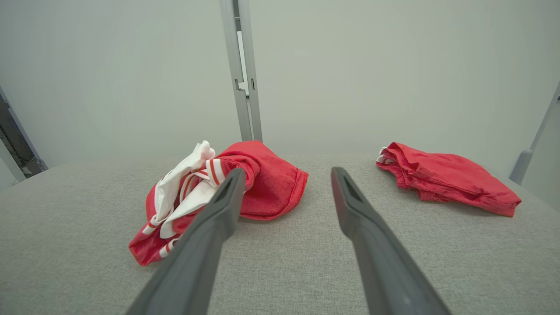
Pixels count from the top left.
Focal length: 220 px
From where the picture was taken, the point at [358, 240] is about 0.077 metres away.
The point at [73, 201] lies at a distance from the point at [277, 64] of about 0.599 metres.
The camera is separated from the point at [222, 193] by 0.092 metres.
